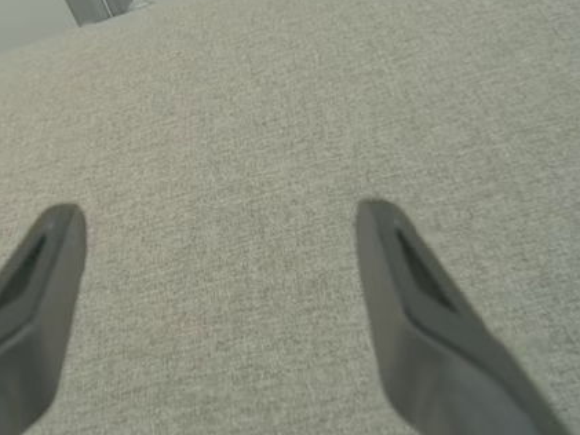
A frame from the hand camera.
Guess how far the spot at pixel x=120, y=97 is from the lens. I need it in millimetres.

331 mm.

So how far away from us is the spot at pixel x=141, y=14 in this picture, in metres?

0.427 m.

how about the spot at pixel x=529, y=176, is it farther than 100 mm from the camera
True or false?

True.

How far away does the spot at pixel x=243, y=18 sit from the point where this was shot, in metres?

0.366 m.

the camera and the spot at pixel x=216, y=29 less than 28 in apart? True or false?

True.

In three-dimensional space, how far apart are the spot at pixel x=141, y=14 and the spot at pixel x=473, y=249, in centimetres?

29.3 cm.

